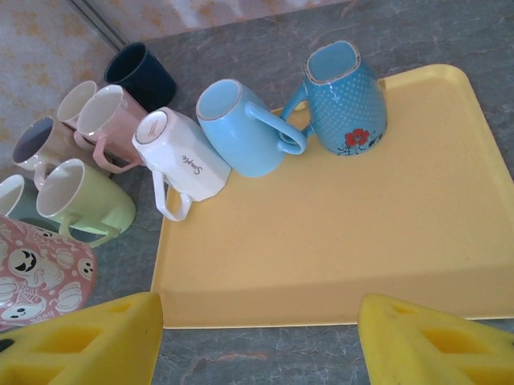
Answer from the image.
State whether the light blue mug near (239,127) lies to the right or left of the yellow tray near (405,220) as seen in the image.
left

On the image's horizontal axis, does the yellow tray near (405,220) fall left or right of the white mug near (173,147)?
right

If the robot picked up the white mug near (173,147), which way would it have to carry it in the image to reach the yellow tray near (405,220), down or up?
down

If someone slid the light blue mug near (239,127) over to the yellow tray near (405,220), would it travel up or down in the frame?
down

